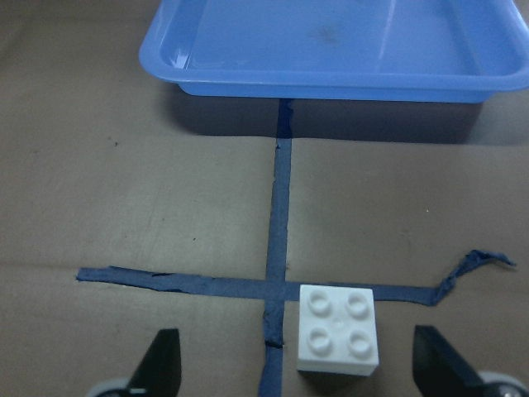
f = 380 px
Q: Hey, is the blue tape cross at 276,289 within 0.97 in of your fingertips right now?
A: no
